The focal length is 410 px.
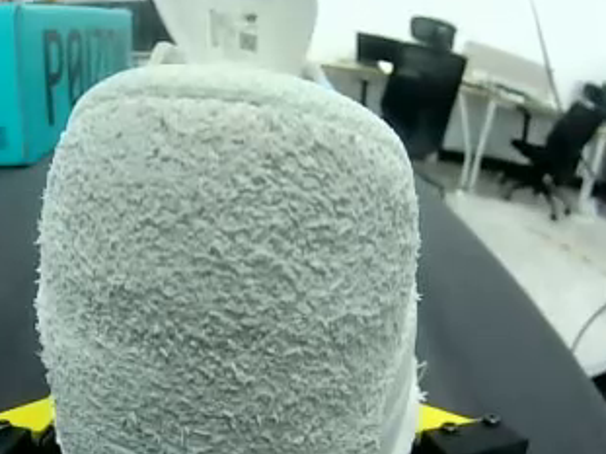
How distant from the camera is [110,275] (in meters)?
0.053

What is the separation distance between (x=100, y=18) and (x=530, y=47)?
379.2 centimetres

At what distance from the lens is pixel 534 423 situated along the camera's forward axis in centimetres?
14.3

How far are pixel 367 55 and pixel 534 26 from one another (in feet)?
6.019

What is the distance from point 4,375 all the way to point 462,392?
189 millimetres

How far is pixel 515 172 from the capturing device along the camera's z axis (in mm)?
3151

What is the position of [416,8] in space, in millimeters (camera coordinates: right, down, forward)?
(958, -1717, 2868)

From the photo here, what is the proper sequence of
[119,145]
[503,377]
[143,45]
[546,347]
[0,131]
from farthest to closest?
[143,45], [0,131], [546,347], [503,377], [119,145]

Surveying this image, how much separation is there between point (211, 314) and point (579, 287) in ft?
7.914

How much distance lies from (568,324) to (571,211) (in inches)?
76.70

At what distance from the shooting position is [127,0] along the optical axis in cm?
225.3

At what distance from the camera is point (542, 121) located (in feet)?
10.058

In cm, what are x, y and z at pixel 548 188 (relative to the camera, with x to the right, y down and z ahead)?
(199.0, -32.8, 288.0)

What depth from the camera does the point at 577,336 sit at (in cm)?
148.5

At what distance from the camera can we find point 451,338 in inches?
7.51

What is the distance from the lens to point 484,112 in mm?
2988

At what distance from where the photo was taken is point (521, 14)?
2.959 meters

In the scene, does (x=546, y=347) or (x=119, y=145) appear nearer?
(x=119, y=145)

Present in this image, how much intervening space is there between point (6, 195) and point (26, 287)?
14.3 centimetres

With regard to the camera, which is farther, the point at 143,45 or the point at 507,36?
the point at 507,36

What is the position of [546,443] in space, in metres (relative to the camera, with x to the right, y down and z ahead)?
(0.107, 0.086, 0.133)

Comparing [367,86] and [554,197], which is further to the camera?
[554,197]

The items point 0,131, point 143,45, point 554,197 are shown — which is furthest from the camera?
point 554,197
